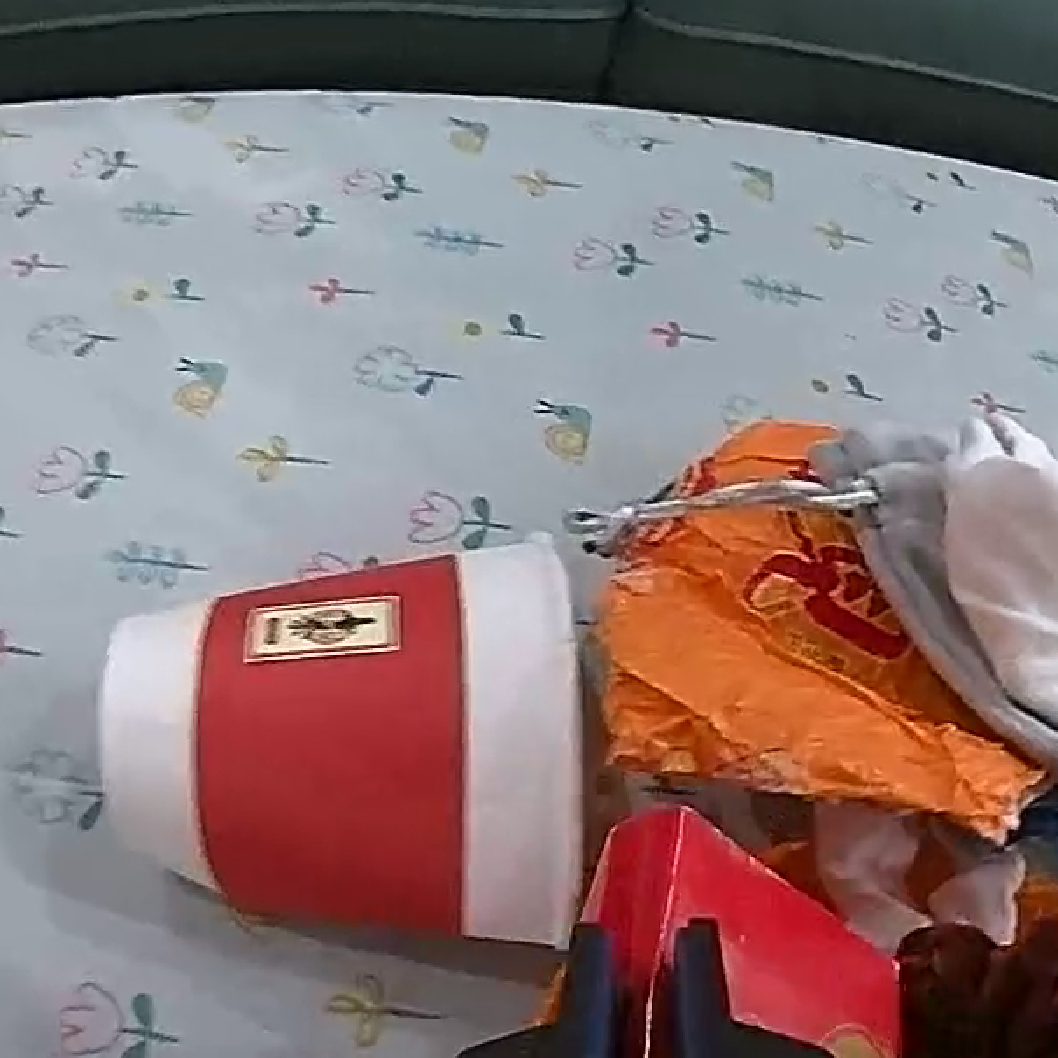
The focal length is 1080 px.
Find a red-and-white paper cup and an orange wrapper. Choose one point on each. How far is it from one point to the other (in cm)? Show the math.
Red-and-white paper cup: at (361, 747), depth ≈ 18.2 cm
Orange wrapper: at (761, 661), depth ≈ 18.3 cm
Difference in the image plane ≈ 7.0 cm
Depth difference = 18.3 - 18.2 = 0.1 cm
Total distance = sqrt(difference in the image plane^2 + depth difference^2) = sqrt(7.0^2 + 0.1^2) = 7.0 cm
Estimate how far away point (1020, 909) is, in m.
0.211
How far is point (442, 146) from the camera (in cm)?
32.6
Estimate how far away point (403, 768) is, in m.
0.182
